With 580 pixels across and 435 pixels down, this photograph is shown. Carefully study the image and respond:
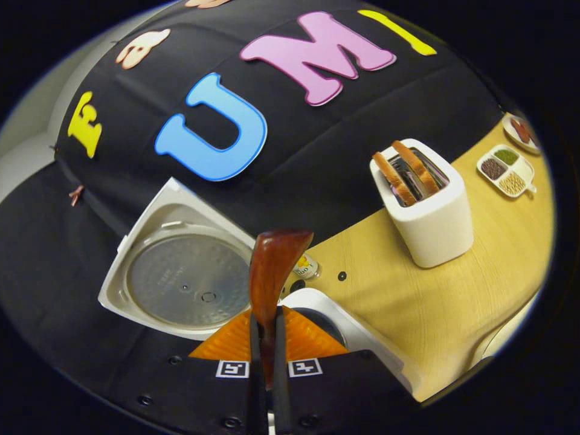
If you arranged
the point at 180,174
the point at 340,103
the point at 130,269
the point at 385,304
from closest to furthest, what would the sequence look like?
the point at 130,269 < the point at 385,304 < the point at 340,103 < the point at 180,174

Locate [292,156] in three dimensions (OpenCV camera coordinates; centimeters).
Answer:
(1.1, -18.5, 49.0)

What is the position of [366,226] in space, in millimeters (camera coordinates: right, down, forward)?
(211, 26, 500)

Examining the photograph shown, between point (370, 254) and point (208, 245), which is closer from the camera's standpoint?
point (208, 245)

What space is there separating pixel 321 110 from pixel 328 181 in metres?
0.223

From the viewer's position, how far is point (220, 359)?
6.3 cm

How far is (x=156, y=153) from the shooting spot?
43.8 cm

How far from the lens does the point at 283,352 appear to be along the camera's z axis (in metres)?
0.073

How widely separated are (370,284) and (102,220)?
2.930 feet

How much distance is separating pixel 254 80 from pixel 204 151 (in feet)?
0.856

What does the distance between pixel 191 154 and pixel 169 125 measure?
0.428 feet

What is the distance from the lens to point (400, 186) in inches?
9.45

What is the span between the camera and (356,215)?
0.585 metres

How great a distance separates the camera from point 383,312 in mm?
286

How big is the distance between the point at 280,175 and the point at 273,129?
144 mm

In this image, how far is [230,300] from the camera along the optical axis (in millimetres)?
243

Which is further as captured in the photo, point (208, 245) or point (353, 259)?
point (353, 259)

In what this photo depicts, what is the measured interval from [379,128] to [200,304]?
578mm

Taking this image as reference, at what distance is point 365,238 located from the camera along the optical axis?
0.471 meters

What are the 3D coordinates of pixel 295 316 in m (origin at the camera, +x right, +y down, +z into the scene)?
(0.006, 0.076, 0.116)

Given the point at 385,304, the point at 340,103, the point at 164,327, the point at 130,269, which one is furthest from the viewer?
the point at 340,103

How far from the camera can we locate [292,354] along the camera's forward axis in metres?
0.073

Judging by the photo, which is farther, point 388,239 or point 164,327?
point 388,239
